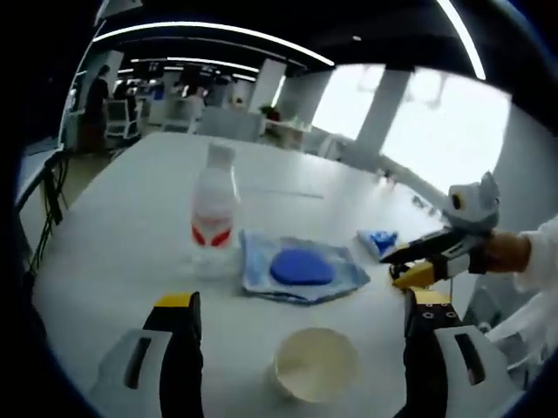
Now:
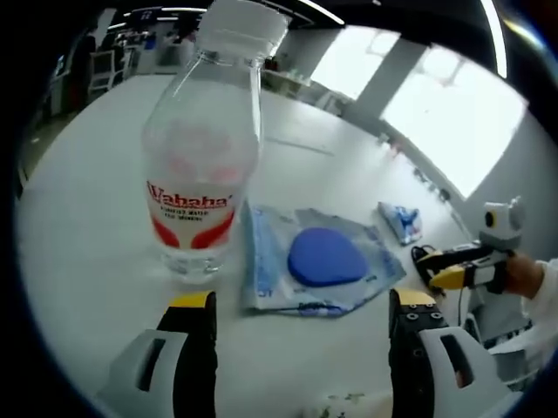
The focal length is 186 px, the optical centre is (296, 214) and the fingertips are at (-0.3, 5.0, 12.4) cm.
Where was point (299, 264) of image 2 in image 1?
[277, 270]
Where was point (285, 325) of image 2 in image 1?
[266, 305]
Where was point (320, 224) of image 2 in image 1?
[295, 246]
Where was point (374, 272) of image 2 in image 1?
[341, 278]
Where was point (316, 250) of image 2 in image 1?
[291, 263]
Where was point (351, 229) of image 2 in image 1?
[322, 249]
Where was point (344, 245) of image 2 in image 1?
[315, 260]
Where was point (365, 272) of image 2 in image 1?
[333, 278]
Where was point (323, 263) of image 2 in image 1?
[297, 271]
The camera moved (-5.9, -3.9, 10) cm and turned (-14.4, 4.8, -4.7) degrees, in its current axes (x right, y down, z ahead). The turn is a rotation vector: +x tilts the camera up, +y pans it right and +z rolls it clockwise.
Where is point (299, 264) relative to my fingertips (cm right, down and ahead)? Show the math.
Same point in image 1: (277, 270)
Lens distortion: small
Without the rotation = (277, 270) rotated by (14.4, -4.8, 4.7) degrees = (260, 220)
Disparity in y = 220 - 264 = -44 px
Pixels from centre = 220 - 214 = 6 px
Depth = (focal length * move down - pixels from centre * move ahead) / disparity = (186 * (-3.9) - 6 * 10) / (-44) = (-725.4 - 60) / (-44) = -785.4 / (-44) = 17.8 cm
Right of the camera = (x - centre x) * depth / focal length = (299 - 296) * 17.8 / 186 = 0.3 cm
Down from the camera = (y - centre y) * depth / focal length = (264 - 214) * 17.8 / 186 = 4.8 cm
From the fingertips = (right, down, depth) - fingertips = (0.3, 4.8, 17.8) - (-0.3, 5.0, 12.4) = (0.6, -0.2, 5.4) cm
Between the fingers? no
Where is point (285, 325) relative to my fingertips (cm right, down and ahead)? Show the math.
Same point in image 1: (266, 305)
Lens distortion: large, but it has little effect on this depth
Without the rotation = (266, 305) rotated by (14.4, -4.8, 4.7) degrees = (248, 250)
Disparity in y = 250 - 325 = -75 px
Pixels from centre = 250 - 214 = 36 px
Depth = (focal length * move down - pixels from centre * move ahead) / disparity = (186 * (-3.9) - 36 * 10) / (-75) = (-725.4 - 360) / (-75) = -1085.4 / (-75) = 14.5 cm
Right of the camera ≈ -1.0 cm
Down from the camera ≈ 10.0 cm
From the fingertips = (right, down, depth) - fingertips = (-1.0, 10.0, 14.5) - (-0.3, 5.0, 12.4) = (-0.7, 5.0, 2.1) cm
Between the fingers? no
